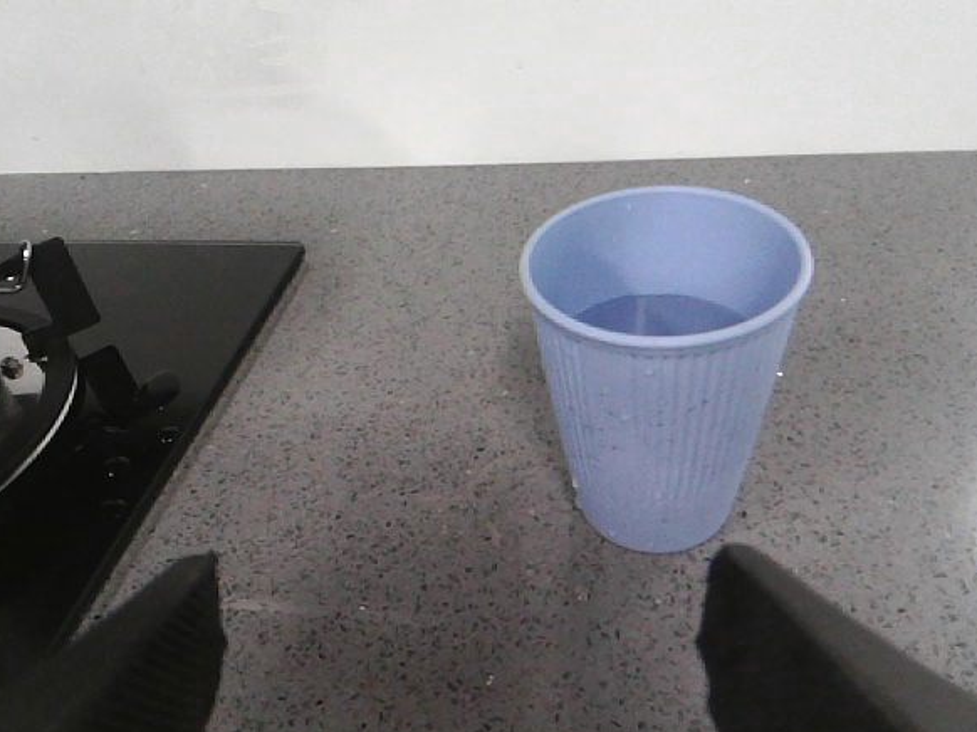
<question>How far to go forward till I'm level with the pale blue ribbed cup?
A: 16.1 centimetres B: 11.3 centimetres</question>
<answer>B</answer>
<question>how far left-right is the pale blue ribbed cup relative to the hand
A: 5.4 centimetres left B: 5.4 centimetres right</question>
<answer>B</answer>
